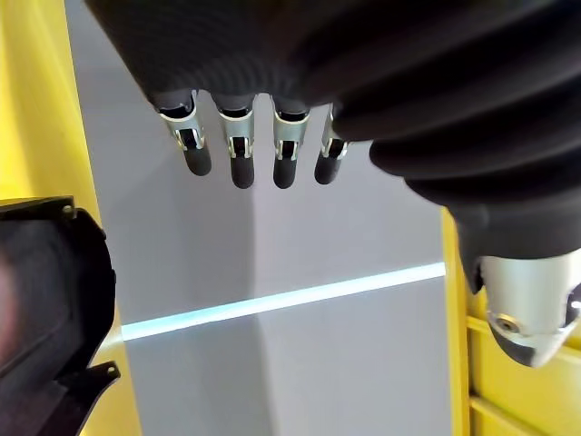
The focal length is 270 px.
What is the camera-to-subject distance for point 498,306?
189 millimetres

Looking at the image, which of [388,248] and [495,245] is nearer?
[495,245]

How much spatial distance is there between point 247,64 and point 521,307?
0.703 feet

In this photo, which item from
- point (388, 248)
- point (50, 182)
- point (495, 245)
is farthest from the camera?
point (388, 248)

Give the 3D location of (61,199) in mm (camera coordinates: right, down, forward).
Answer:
(-168, -19, 195)

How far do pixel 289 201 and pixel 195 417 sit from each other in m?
0.551

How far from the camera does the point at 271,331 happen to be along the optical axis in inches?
27.27

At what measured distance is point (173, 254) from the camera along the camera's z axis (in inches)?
23.94

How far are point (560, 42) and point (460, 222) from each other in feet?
0.208

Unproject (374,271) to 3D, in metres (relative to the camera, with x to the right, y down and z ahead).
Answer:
(0.226, 0.130, 0.803)

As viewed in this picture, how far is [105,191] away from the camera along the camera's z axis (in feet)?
1.846

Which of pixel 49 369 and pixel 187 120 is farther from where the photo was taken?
pixel 49 369

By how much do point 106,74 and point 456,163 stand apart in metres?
0.717

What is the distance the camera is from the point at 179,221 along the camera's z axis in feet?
2.009

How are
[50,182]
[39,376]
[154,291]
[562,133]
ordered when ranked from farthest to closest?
[154,291], [50,182], [39,376], [562,133]

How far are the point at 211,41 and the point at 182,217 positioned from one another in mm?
594

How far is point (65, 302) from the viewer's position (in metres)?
0.205

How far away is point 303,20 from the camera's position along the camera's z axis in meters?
0.065

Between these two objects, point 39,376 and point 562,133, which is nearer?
point 562,133

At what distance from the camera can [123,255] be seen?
0.574 metres

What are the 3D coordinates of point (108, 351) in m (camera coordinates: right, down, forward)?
(-0.200, 0.133, 0.291)

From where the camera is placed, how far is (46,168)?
239 millimetres

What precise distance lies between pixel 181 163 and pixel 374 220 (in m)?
0.534
